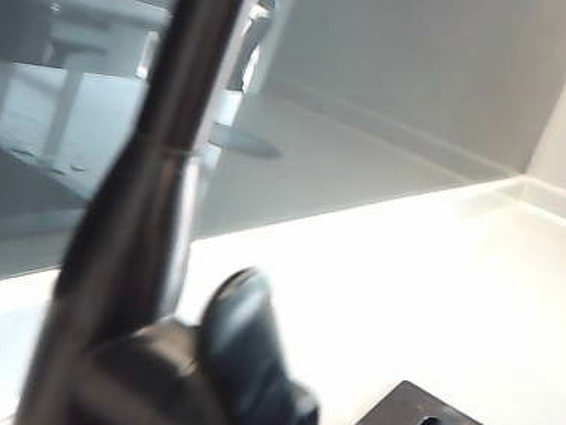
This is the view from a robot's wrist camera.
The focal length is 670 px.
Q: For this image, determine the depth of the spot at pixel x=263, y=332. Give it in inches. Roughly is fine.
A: 6in.
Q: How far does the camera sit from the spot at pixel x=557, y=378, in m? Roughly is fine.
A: 0.55m.
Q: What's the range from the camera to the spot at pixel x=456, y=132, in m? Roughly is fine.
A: 0.82m.
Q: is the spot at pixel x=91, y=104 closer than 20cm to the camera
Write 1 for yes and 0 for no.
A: 0
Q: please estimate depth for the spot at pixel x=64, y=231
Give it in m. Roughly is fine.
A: 0.31m.
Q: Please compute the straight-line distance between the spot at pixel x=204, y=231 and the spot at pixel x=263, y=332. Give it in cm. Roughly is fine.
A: 29cm.
